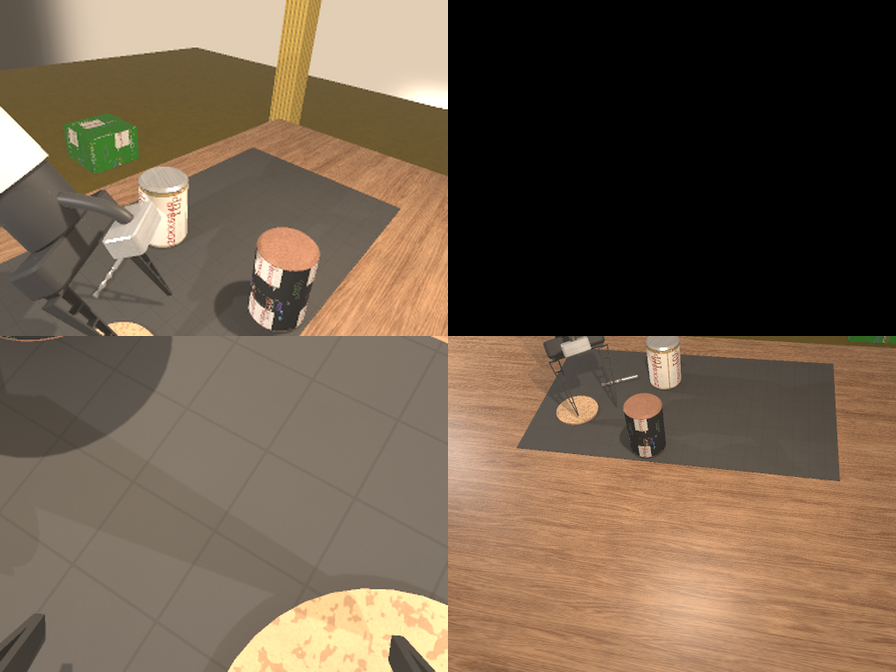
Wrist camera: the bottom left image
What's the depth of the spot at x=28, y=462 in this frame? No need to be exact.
About 168 millimeters
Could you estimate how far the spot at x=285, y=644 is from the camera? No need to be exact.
About 142 millimeters
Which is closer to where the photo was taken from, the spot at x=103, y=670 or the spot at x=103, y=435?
The spot at x=103, y=670
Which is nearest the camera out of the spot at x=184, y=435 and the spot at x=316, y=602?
The spot at x=316, y=602
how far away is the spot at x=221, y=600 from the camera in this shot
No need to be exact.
About 150 millimeters
